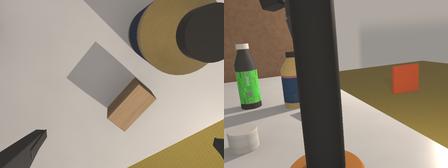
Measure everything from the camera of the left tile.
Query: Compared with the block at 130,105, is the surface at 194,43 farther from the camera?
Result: No
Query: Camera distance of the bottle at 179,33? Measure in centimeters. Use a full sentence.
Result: The distance from the camera to the bottle at 179,33 is 9.9 cm.
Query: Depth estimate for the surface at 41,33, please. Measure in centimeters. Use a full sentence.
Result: From where the picture was taken, the surface at 41,33 is about 22.4 cm away.
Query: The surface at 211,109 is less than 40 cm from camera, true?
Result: Yes
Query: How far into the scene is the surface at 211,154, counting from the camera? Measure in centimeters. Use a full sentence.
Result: From where the picture was taken, the surface at 211,154 is about 110.6 cm away.
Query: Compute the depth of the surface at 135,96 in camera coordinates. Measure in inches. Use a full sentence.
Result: The surface at 135,96 appears at a camera distance of 8.3 in.
